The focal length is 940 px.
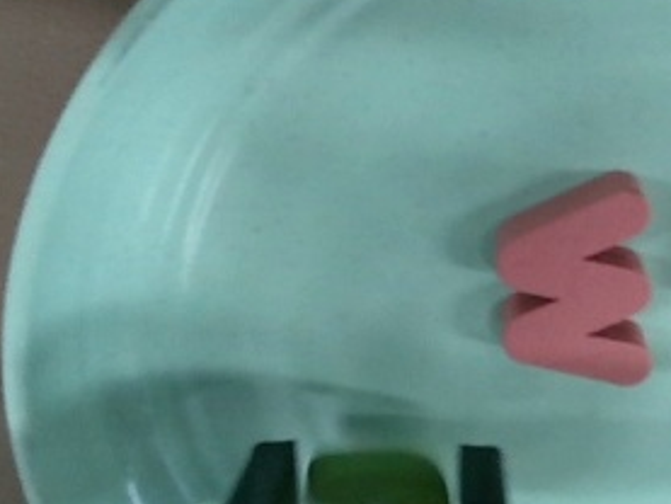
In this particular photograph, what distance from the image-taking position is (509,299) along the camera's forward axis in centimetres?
15.5

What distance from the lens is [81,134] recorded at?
0.411ft

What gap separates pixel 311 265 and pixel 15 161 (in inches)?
2.00

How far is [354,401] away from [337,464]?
13 mm

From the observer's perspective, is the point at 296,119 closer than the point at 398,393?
Yes

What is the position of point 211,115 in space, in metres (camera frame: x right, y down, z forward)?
(-0.017, -0.020, 0.136)

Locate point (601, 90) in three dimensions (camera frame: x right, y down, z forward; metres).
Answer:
(0.040, -0.024, 0.137)

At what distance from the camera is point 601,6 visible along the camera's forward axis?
131mm

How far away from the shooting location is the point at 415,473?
6.17 inches

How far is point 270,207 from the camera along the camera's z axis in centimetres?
15.0

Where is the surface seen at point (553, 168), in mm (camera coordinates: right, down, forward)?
(34, -13, 144)

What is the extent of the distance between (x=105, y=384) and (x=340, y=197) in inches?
1.87

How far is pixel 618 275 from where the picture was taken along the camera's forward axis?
146 mm

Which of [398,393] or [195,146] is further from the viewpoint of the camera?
[398,393]

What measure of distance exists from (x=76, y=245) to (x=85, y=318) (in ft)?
0.046

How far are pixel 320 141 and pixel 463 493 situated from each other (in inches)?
2.26

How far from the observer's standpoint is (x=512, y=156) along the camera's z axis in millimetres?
144

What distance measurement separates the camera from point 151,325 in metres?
0.156

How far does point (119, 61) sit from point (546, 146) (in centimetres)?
6.4

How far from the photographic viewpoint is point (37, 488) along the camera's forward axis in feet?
0.502
